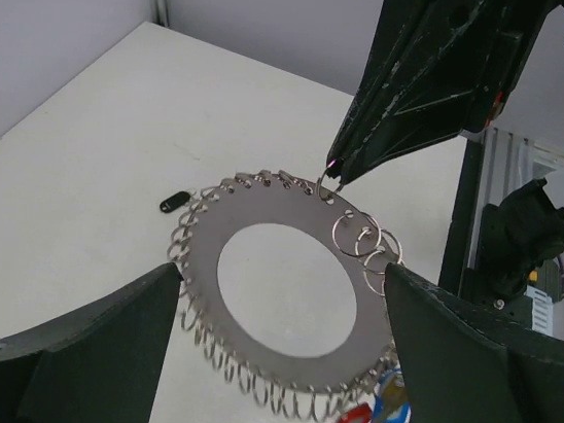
Not the pixel distance, the real one: how far is the surface at <15, 265> from the surface at <526, 413>?
59.0 cm
How much distance lies between the surface at <173, 278> and the surface at <555, 350>, point to point?
11.3 cm
Estimate how far from the lens the surface at <506, 48> is.
18.6 cm
Which of the surface at <15, 265> and the surface at <555, 350> is the camera farther from?
the surface at <15, 265>
I want the one farther from the camera, the surface at <173, 278> or the surface at <420, 288>.
the surface at <173, 278>
Compute the depth of the surface at <380, 145> in camera coordinates.
19.1 cm
